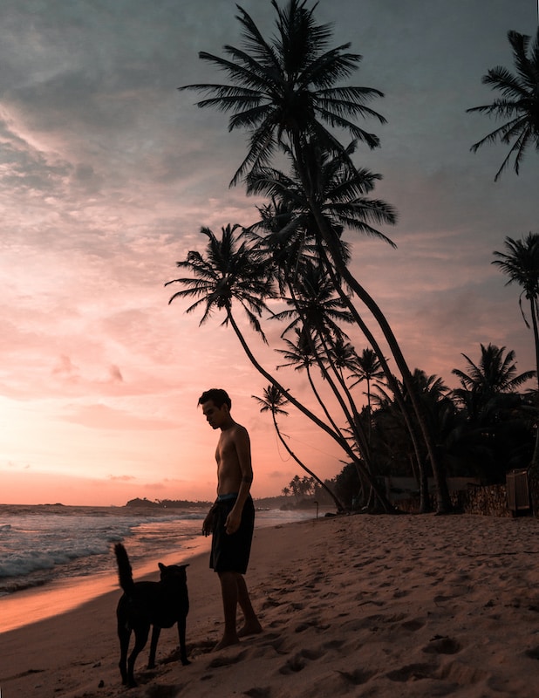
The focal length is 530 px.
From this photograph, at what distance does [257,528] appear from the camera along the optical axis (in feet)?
88.5

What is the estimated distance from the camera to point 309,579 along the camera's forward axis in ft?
20.5

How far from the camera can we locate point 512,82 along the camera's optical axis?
58.2 feet

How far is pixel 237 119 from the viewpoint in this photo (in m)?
16.8

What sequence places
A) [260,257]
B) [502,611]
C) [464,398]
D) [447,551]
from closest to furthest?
[502,611], [447,551], [260,257], [464,398]

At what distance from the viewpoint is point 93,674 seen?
361cm

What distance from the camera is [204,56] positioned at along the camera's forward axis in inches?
651

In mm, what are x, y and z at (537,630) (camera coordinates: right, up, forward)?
(1502, -1575, 2949)

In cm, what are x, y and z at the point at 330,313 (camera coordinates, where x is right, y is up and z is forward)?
(292, 168, 2498)

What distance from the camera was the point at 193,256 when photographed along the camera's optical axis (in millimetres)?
24453

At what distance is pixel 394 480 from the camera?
107 ft

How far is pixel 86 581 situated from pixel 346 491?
114ft

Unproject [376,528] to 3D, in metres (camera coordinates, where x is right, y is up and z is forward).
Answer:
(3.01, -5.05, 14.85)

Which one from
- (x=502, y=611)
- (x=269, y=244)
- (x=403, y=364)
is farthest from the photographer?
(x=269, y=244)

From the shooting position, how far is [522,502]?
13.2 m

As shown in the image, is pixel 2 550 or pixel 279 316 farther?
pixel 279 316

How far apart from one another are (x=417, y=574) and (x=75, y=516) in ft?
148

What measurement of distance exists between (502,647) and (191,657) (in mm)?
1971

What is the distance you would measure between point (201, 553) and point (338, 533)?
4.00 metres

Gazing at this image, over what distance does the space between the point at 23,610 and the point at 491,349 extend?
35.5 meters

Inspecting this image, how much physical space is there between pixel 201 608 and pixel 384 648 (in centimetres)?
368

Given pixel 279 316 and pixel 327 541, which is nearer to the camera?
pixel 327 541

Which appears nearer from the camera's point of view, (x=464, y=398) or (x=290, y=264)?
(x=290, y=264)
